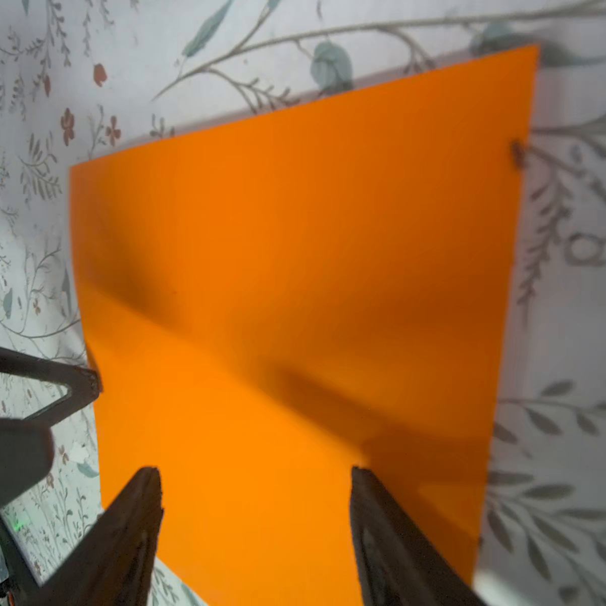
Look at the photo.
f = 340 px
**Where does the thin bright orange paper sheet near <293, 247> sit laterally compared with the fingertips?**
Best guess: 1.3cm to the right.

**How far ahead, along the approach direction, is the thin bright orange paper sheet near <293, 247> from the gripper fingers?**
The thin bright orange paper sheet near <293, 247>: 4.0cm.

